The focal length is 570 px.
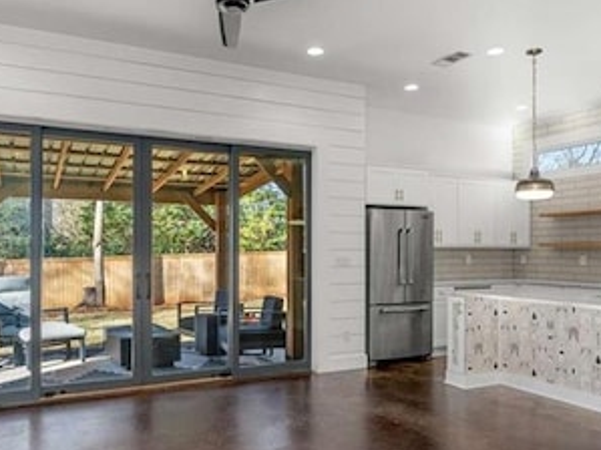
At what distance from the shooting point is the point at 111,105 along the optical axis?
5.23 meters

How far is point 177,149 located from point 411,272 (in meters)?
3.09

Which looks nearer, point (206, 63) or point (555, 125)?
point (206, 63)

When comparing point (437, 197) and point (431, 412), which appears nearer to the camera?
point (431, 412)

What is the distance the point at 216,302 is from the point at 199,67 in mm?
2378

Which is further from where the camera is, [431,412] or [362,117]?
[362,117]

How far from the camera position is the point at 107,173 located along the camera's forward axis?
18.0ft

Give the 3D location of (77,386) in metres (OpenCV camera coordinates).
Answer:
(-2.07, 1.51, 5.21)

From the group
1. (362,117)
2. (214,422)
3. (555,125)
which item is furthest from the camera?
(555,125)

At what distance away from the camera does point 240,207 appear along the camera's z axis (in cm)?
601

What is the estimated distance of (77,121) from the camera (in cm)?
508

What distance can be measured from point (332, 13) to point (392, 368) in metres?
3.90

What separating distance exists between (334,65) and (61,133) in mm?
2729

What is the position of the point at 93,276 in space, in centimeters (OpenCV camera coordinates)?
(-194, 49, 530)

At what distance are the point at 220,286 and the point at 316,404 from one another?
1.68m

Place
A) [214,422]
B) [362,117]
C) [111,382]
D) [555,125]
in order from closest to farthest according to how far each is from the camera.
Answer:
[214,422]
[111,382]
[362,117]
[555,125]

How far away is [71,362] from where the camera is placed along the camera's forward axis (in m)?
5.31

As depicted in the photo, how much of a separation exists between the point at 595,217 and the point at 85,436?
20.9ft

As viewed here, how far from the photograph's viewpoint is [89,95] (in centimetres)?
515

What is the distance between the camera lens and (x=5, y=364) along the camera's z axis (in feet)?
16.3

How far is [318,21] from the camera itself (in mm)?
4706

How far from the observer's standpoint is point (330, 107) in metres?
6.36

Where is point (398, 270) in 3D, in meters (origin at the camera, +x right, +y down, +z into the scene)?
(1.18, 0.55, 6.72)
